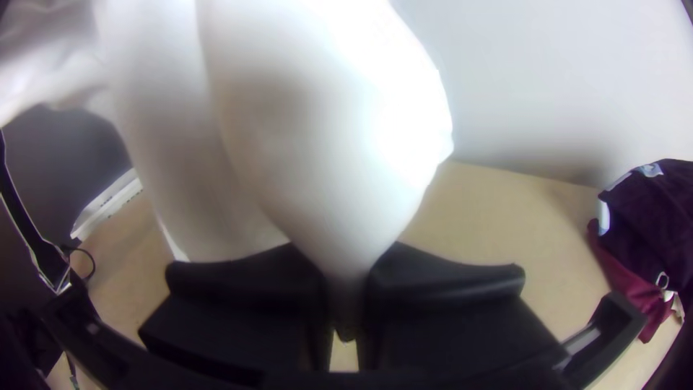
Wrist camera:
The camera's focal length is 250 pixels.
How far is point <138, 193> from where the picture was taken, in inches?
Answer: 21.3
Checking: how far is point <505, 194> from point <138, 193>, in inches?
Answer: 35.1
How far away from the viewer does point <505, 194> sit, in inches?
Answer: 12.7
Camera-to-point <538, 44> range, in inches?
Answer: 12.2
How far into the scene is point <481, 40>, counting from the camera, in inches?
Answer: 14.6
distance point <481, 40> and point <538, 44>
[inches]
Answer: 4.5
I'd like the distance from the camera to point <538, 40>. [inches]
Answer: 12.0
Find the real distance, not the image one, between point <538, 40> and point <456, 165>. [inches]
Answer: 11.5
